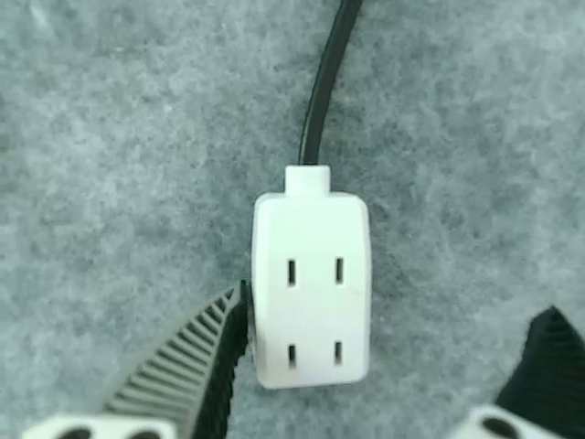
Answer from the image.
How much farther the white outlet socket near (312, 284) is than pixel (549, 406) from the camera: 2.8 cm.
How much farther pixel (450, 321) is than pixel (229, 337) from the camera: 2.5 cm.
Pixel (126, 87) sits 10.4 cm from the camera.
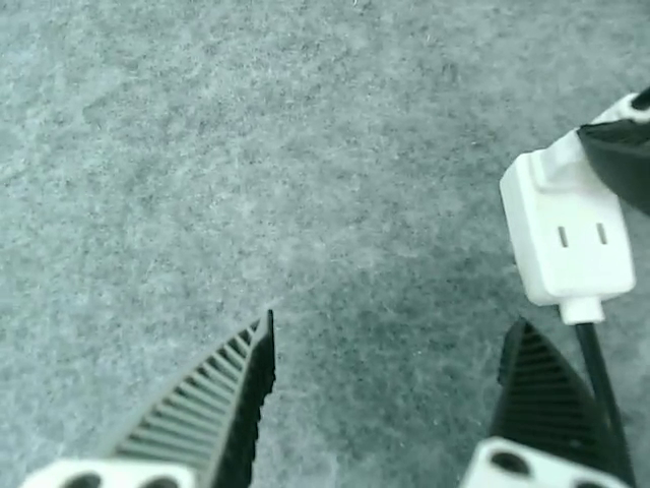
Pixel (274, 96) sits 14.4 cm from the camera.
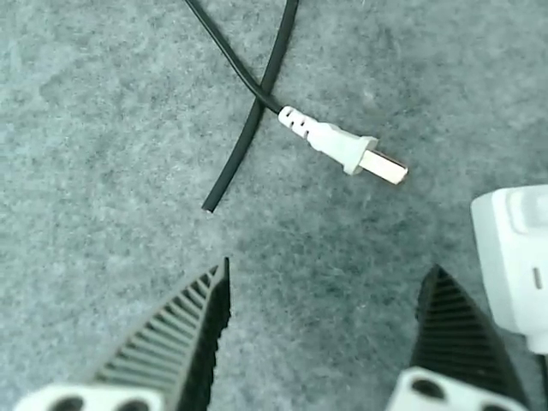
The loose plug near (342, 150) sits 13.0 cm from the camera.
